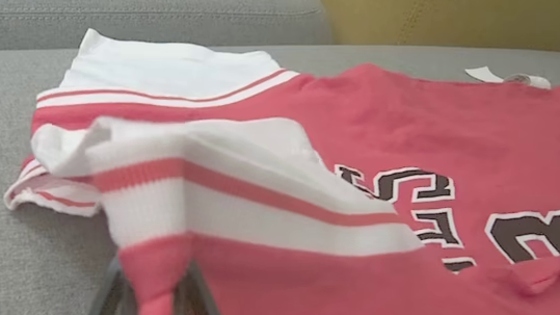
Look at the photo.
Tell me the distance between the camera and the spot at pixel <548, 46>.
A. 19.7 inches B. 30.2 inches
-> B.
How far into the scene is the spot at pixel <210, 90>, counting from the camera?
A. 22.4 inches B. 12.0 inches
-> B.
what depth is the spot at pixel <21, 219> at
A. 14.3 inches B. 7.3 inches
-> B.
What's the camera-distance offset of the spot at pixel <473, 68> beyond the spot at pixel <507, 280>?
A. 6.5 inches B. 9.7 inches
-> B.
